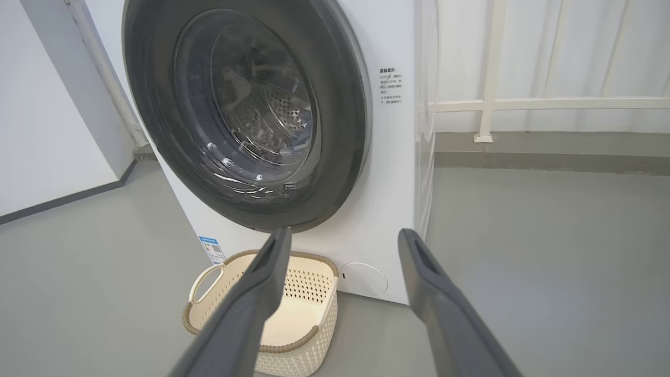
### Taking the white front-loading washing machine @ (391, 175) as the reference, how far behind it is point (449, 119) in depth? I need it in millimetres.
Approximately 739 mm.

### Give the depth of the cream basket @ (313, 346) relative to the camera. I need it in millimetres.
Its depth is about 436 mm.

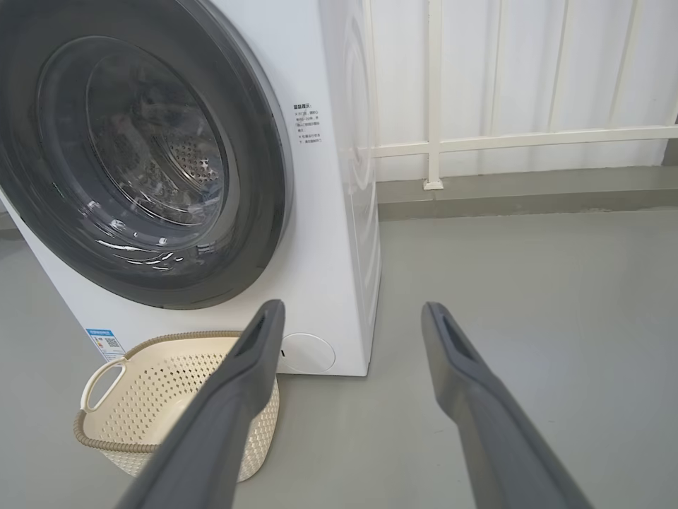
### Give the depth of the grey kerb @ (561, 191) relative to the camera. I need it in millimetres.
Its depth is about 1115 mm.

